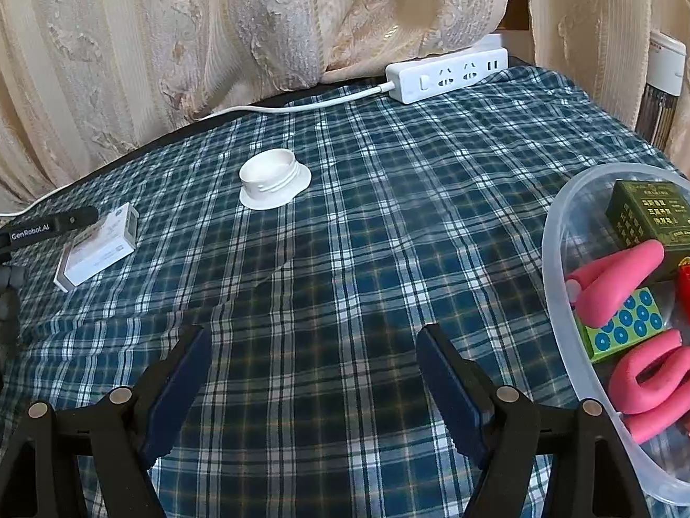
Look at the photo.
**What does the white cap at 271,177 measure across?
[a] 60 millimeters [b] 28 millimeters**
a

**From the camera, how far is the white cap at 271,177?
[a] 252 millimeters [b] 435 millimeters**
a

